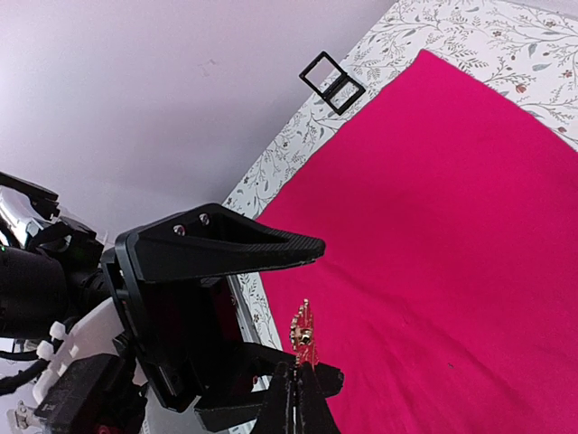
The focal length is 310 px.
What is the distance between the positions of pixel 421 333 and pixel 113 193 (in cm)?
67.8

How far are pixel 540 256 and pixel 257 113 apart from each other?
0.605m

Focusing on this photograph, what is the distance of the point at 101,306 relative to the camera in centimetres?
13.4

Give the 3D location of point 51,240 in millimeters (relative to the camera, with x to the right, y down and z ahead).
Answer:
(-190, 20, 193)

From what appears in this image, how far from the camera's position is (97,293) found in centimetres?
15.6

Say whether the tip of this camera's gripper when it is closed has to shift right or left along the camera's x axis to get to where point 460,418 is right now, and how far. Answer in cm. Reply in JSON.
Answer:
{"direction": "right", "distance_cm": 16.6}

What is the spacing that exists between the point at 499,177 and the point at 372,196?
177 mm

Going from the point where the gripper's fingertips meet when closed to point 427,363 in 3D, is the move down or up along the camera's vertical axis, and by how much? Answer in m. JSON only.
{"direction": "down", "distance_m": 0.102}

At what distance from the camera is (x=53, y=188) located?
0.564 m

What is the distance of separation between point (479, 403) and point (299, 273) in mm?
307

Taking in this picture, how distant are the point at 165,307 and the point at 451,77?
0.467m

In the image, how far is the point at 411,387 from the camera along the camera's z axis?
27.7 cm

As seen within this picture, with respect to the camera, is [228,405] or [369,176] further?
[369,176]

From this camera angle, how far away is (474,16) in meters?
0.388

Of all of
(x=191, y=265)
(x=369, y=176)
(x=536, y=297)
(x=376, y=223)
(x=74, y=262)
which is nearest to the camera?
(x=191, y=265)

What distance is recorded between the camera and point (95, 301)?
0.501 feet

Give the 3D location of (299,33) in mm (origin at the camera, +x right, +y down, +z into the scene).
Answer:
(19, -393, 589)

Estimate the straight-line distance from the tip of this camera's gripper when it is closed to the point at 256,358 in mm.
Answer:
89

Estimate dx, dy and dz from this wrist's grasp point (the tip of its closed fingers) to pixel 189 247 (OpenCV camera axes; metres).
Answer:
(-0.041, -0.040, 0.022)

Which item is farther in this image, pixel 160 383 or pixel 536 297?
pixel 536 297

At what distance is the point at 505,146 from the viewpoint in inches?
11.79

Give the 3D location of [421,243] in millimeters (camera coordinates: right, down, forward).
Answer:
(154, 33, 340)

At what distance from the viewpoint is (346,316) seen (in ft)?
1.225

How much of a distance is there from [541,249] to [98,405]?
0.356 meters

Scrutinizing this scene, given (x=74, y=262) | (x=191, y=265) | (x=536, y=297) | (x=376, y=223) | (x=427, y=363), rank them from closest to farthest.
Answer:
(x=191, y=265) → (x=74, y=262) → (x=536, y=297) → (x=427, y=363) → (x=376, y=223)

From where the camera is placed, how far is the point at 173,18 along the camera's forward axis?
18.90 inches
